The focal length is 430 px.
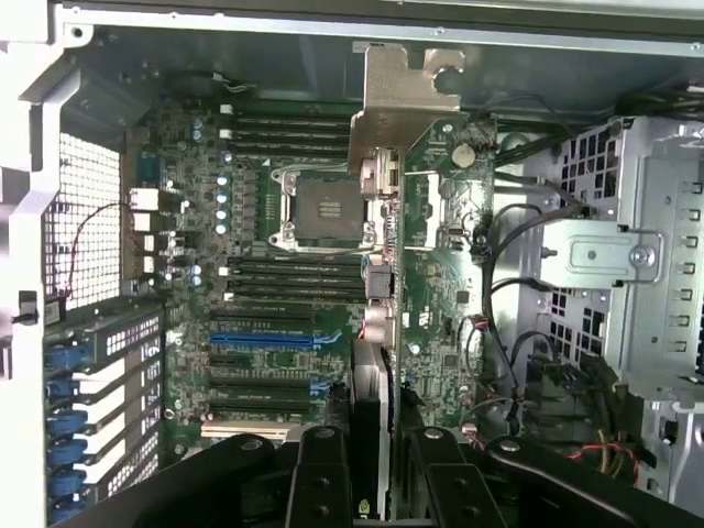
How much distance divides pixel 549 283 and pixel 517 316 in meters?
0.10

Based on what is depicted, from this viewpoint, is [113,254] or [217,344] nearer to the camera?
[113,254]

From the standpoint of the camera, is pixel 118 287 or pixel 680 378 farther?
pixel 118 287

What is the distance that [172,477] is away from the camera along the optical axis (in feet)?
0.28

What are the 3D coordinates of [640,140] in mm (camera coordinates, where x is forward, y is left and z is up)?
(298, -201, 90)

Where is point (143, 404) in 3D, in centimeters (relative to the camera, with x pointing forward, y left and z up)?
(34.9, 16.9, -11.0)

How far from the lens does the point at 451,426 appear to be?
394 mm

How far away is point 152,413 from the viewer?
366 millimetres

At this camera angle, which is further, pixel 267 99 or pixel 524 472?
pixel 267 99

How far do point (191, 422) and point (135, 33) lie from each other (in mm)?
311

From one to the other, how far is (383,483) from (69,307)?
24.7 cm

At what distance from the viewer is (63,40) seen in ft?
0.73

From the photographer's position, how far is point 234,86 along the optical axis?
34.4 centimetres

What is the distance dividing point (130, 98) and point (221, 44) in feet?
0.29

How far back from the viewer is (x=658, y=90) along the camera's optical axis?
0.29m

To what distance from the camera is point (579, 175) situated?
0.36 meters

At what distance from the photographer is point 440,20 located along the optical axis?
8.74 inches

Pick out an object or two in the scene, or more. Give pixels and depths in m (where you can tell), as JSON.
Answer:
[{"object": "gpu", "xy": [384, 197]}, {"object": "motherboard", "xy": [265, 330], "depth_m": 0.383}]
